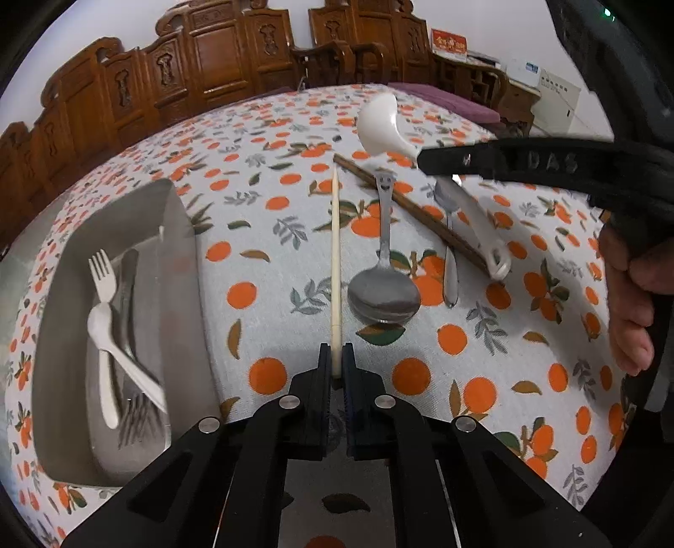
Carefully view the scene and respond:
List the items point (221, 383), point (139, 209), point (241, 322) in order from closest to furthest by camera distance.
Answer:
point (221, 383) < point (241, 322) < point (139, 209)

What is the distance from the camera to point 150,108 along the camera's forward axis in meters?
0.713

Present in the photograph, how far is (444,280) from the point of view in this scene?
0.163 metres

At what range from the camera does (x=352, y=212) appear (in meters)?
0.205

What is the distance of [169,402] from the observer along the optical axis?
71 mm

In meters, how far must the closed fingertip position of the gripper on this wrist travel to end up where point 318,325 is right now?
0.023

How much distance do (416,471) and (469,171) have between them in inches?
5.27

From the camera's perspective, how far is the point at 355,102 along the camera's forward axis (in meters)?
0.414

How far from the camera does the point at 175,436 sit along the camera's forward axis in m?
0.064

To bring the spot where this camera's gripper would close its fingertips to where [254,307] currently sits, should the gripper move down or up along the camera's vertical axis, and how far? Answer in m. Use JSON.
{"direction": "up", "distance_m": 0.022}

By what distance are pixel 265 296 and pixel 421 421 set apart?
12.2 centimetres

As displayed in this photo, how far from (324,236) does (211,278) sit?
0.287ft

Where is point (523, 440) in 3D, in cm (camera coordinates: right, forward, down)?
(10.6, 9.9, 8.7)

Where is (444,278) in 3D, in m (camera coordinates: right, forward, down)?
(0.073, 0.165, -0.006)

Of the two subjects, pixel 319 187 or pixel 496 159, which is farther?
pixel 319 187

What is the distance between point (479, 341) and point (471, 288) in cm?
4.0

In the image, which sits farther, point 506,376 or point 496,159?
point 506,376

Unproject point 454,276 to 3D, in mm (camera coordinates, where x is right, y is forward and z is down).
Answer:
(81, 165, -7)

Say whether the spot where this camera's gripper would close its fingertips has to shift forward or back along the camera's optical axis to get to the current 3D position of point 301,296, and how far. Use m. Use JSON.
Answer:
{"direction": "forward", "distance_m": 0.029}

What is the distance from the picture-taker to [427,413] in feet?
0.381

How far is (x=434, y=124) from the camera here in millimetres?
349

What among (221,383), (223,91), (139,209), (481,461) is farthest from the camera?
(223,91)

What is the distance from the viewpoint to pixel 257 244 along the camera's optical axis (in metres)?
0.186

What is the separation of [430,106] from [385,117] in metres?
0.420

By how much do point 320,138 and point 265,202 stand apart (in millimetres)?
150

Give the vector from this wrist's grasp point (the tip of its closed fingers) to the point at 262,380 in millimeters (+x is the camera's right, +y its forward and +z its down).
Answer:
(-40, -2, 15)

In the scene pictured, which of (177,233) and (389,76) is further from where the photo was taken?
(389,76)
